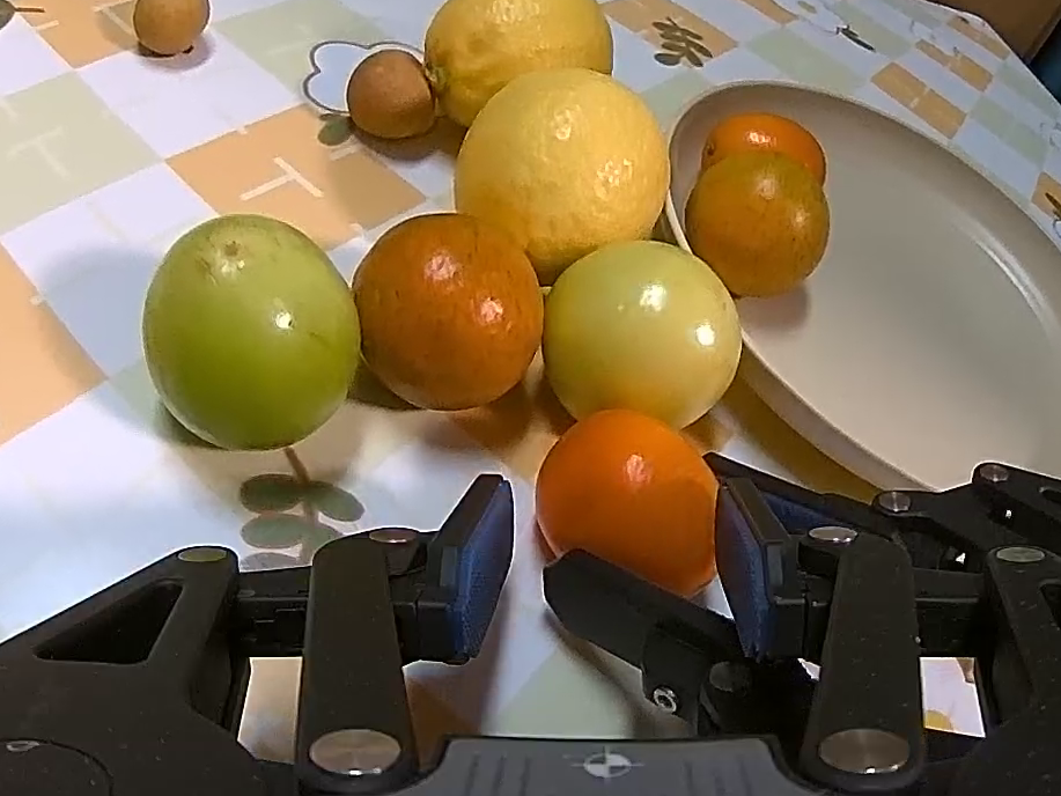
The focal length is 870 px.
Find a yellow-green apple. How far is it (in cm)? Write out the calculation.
Pixel: (642, 333)
Endpoints: (544, 324), (742, 341)
Size in pixels = sqrt((742 - 544)^2 + (341 - 324)^2) = 199 px
Physical size: about 4.7 cm
Depth = focal length * physical size / size in pixels = 870 * 4.7 / 199 = 20.5 cm
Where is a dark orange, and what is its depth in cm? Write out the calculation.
Pixel: (448, 312)
Endpoints: (435, 214), (466, 410)
Size in pixels = sqrt((466 - 435)^2 + (410 - 214)^2) = 198 px
Physical size: about 4.3 cm
Depth = focal length * physical size / size in pixels = 870 * 4.3 / 198 = 18.9 cm
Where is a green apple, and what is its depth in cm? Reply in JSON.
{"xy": [249, 333], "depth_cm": 15.0}
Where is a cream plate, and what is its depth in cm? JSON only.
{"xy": [955, 322], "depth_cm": 30.1}
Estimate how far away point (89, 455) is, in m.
0.15
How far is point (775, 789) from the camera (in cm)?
5.7
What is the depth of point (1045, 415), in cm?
28.1
